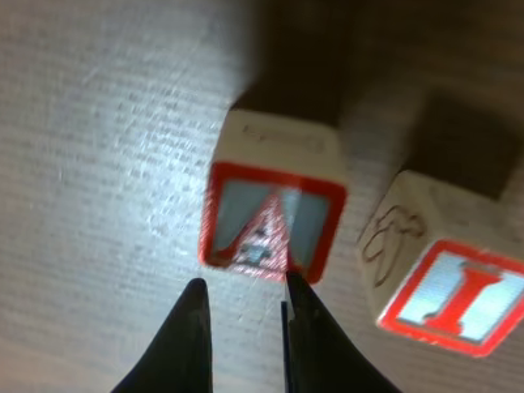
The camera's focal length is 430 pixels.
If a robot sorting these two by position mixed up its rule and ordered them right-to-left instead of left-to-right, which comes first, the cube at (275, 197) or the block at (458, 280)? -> the block
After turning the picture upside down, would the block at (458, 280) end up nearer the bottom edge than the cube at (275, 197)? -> no
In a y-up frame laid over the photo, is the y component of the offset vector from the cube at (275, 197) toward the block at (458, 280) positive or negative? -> negative
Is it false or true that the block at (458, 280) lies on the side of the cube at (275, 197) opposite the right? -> false
